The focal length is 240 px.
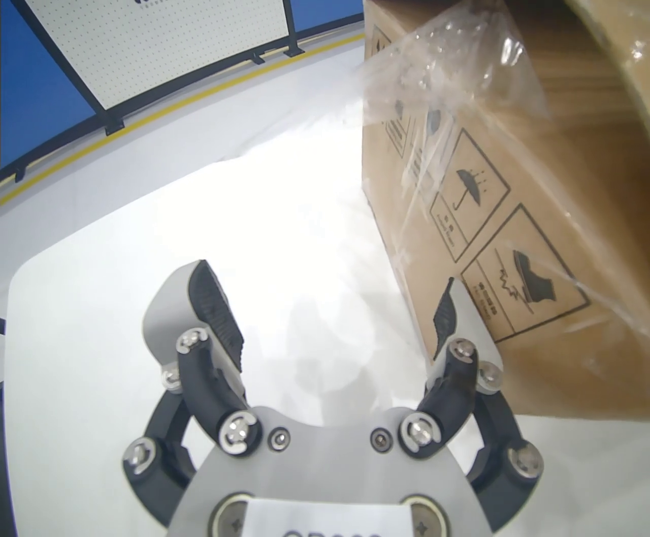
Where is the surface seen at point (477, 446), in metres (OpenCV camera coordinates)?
(0.102, 0.125, 0.162)

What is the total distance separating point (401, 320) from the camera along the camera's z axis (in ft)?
0.678

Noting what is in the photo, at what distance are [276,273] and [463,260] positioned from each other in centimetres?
17.2

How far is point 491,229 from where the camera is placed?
0.294 feet

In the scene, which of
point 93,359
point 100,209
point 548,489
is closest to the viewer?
point 548,489

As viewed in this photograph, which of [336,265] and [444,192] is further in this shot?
[336,265]

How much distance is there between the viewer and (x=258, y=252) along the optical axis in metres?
0.253

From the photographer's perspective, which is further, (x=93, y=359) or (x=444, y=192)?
(x=93, y=359)

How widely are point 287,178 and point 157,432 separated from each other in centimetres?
27.7

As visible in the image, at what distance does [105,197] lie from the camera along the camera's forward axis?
1275 millimetres

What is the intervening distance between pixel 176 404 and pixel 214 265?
7.53 inches

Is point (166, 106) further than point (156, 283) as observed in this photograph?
Yes

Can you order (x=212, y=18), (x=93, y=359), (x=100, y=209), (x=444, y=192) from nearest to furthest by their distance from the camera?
(x=444, y=192)
(x=93, y=359)
(x=100, y=209)
(x=212, y=18)

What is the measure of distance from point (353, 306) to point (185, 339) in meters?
0.154

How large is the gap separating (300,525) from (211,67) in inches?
94.66

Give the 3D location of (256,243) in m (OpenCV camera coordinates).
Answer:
(-0.079, -0.026, 0.257)

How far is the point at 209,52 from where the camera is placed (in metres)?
1.611

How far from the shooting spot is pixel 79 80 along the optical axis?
1.342 meters

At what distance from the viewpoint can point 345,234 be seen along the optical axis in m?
0.252

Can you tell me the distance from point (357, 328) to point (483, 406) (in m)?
0.131

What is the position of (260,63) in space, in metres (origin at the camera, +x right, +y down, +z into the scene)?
(-0.560, -1.605, 1.827)

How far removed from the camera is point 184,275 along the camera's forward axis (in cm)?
9.6

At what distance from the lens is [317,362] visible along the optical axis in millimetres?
199
